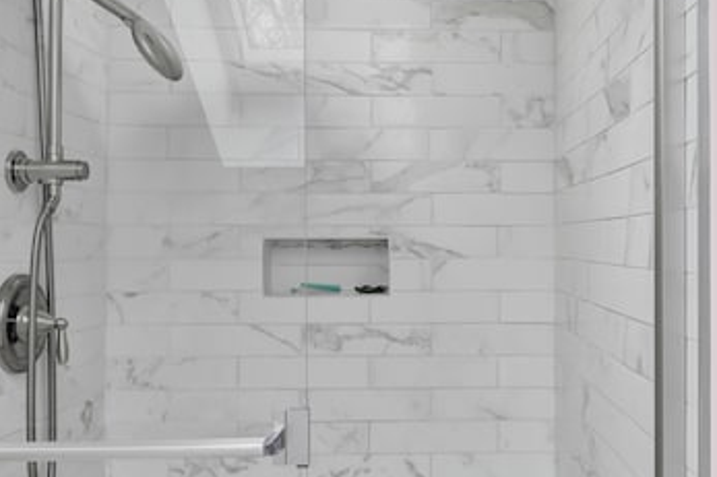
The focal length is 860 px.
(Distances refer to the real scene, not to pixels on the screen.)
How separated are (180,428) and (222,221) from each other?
0.31 m

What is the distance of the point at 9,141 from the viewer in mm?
1294

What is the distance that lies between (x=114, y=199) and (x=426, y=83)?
121 cm

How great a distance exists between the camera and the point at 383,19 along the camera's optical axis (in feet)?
7.57

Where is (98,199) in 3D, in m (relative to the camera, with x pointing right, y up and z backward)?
(-0.37, 0.06, -1.30)

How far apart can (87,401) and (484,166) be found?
1.32 meters

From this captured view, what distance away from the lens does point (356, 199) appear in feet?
6.82

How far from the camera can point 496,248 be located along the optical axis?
2290mm

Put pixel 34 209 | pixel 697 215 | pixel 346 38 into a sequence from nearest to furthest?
pixel 697 215, pixel 34 209, pixel 346 38

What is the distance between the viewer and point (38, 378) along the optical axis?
4.26 ft

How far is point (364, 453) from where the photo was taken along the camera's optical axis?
1.98 m

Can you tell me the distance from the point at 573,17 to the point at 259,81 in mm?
1029

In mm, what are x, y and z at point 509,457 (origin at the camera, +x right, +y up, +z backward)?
(399, -579, -2248)

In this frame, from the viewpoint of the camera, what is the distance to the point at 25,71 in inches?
50.7

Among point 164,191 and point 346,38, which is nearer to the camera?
point 164,191

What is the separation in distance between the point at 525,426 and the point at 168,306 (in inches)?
49.8

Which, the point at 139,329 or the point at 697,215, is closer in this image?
the point at 697,215

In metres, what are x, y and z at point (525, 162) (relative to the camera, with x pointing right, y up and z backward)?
(0.45, 0.21, -2.30)

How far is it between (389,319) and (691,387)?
78 cm

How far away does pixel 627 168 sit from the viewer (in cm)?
146

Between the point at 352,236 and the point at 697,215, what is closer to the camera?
the point at 697,215

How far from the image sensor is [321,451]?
1703mm

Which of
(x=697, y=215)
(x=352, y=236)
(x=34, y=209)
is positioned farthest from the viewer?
(x=352, y=236)
